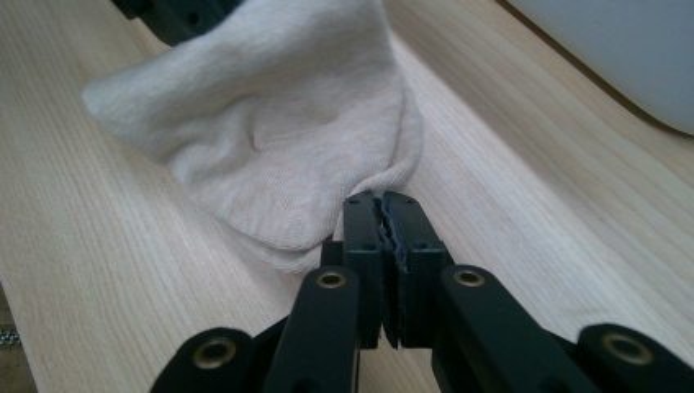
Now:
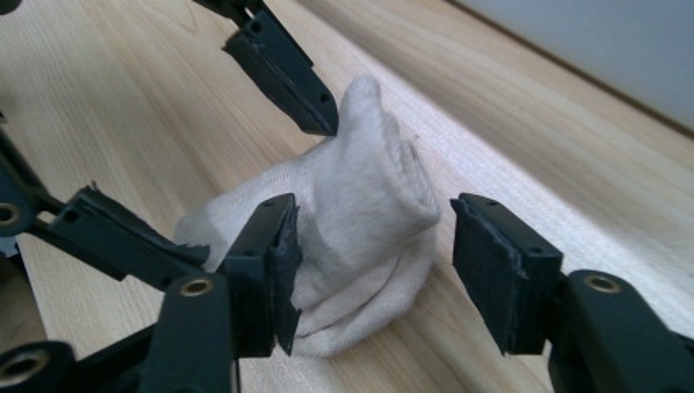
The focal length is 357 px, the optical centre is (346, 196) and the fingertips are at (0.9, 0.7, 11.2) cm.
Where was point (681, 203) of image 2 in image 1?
[605, 160]
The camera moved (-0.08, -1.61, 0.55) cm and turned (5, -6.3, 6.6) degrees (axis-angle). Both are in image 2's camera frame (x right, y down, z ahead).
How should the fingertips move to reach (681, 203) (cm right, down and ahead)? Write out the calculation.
Match in image 1: (605, 160)
Lens distortion: small
Corrected for the turn = (605, 160) rotated by (-5, 6.3, -6.6) degrees = (663, 155)
Disparity in y = 155 - 203 = -48 px
Pixels from centre = 155 - 196 = -41 px
Depth = (focal length * move down - pixels from centre * move ahead) / disparity = (357 * (-1.61) - (-41) * 0.55) / (-48) = (-574.77 - (-22.55)) / (-48) = -552.22 / (-48) = 11.5 cm
Right of the camera = (x - centre x) * depth / focal length = (681 - 346) * 11.5 / 357 = 10.8 cm
Down from the camera = (y - centre y) * depth / focal length = (203 - 196) * 11.5 / 357 = 0.2 cm
Offset = (right, down, depth) - fingertips = (10.8, 0.2, 11.5) - (0.9, 0.7, 11.2) = (9.9, -0.5, 0.3) cm
Would the fingertips close on that exact spot? no
